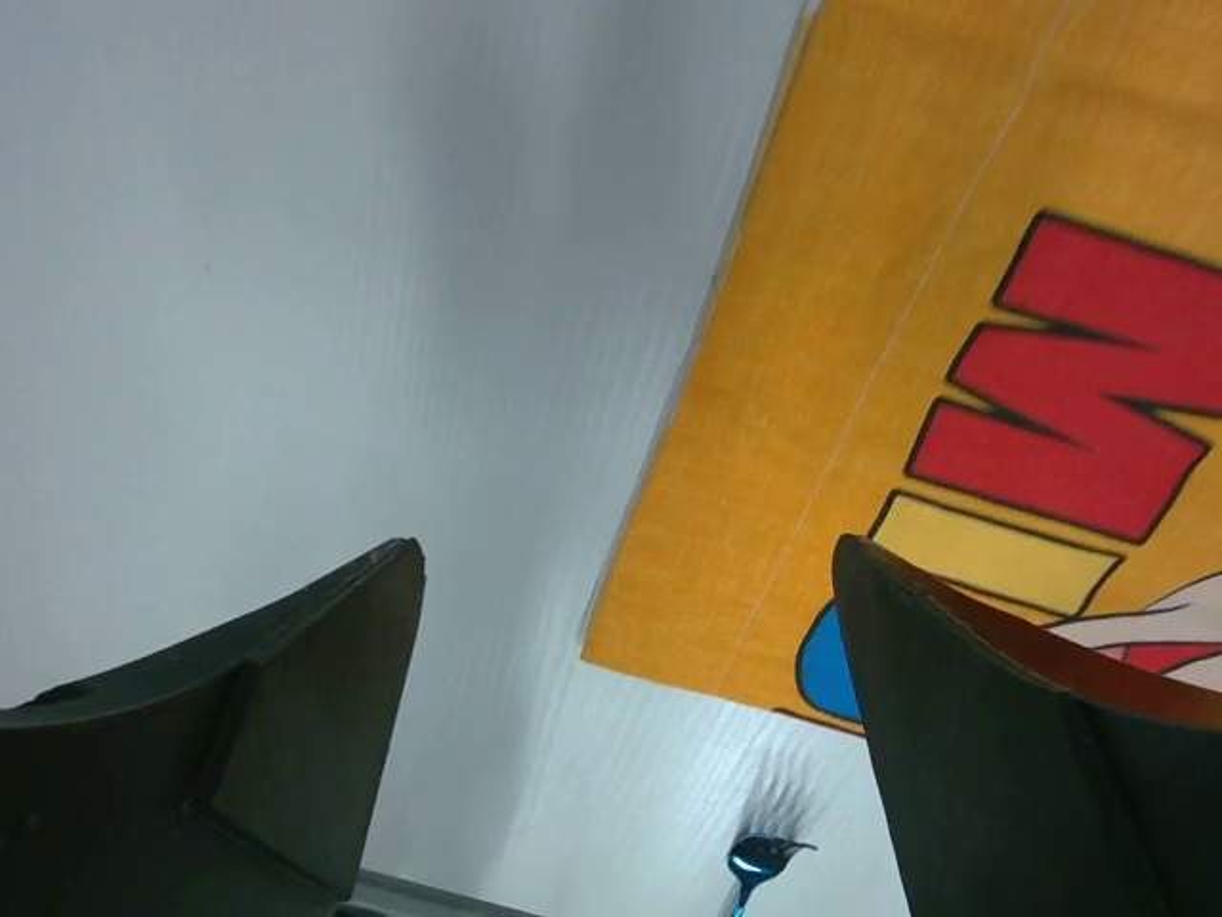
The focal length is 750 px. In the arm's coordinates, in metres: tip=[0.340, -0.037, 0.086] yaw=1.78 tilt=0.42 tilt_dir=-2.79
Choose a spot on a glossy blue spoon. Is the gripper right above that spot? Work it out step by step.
Glossy blue spoon: pixel (757, 858)
Spot straight below the gripper: (644, 419)
Gap right in the image ≈ 0.045 m
Gap up in the image ≈ -0.196 m
Image right, in the arm's axes = (cos(yaw), sin(yaw)) = (cos(1.78), sin(1.78)) = (-0.208, 0.978)
Image up, in the arm's axes = (-sin(yaw), cos(yaw)) = (-0.978, -0.208)
Move = gap right × image right + gap up × image up = 0.045 × (-0.208, 0.978) + (-0.196) × (-0.978, -0.208) = (0.182, 0.085) m
New position = tip + move = (0.340, -0.037) + (0.182, 0.085) = (0.522, 0.048) m
Distance to move = √(0.182² + 0.085²) = 0.201 m
Lined up (within 0.02 m)? 0.201 ≥ 0.02, so no
